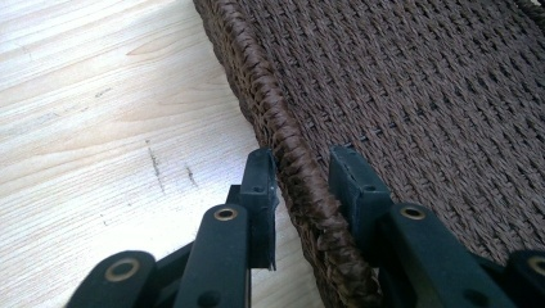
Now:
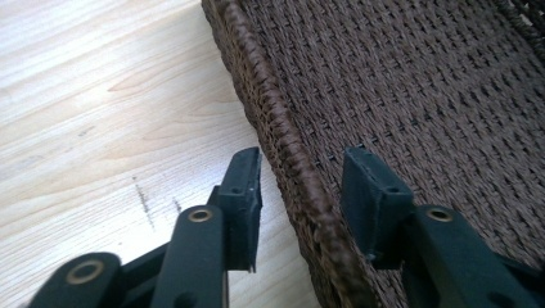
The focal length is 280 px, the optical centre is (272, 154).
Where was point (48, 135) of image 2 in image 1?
[65, 94]
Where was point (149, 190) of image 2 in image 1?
[161, 154]
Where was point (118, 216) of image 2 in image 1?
[129, 177]
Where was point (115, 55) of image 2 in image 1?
[135, 20]
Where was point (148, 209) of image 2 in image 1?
[159, 173]
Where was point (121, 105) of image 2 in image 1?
[139, 69]
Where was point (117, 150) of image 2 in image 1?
[132, 113]
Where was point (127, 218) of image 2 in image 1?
[138, 180]
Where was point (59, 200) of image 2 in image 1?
[72, 158]
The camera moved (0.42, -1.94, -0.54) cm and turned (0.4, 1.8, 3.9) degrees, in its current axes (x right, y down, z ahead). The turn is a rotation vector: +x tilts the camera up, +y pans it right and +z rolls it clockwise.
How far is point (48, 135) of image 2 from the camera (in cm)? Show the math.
Same point in image 1: (65, 94)
Lens distortion: small
With the camera's turn undone = (65, 94) rotated by (-0.4, -1.8, -3.9) degrees = (48, 109)
Parallax in y = 109 - 135 = -26 px
Pixels from centre = 109 - 154 = -45 px
Depth = (focal length · move down - pixels from centre · move ahead) / parallax = (280 · (-1.94) - (-45) · (-0.54)) / (-26) = (-543.2 - 24.3) / (-26) = -567.5 / (-26) = 21.8 cm
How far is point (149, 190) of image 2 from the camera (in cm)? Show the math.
Same point in image 1: (161, 154)
Lens distortion: small
With the camera's turn undone = (161, 154) rotated by (-0.4, -1.8, -3.9) degrees = (151, 164)
Parallax in y = 164 - 190 = -26 px
Pixels from centre = 164 - 154 = 10 px
Depth = (focal length · move down - pixels from centre · move ahead) / parallax = (280 · (-1.94) - 10 · (-0.54)) / (-26) = (-543.2 - (-5.4)) / (-26) = -537.8 / (-26) = 20.7 cm
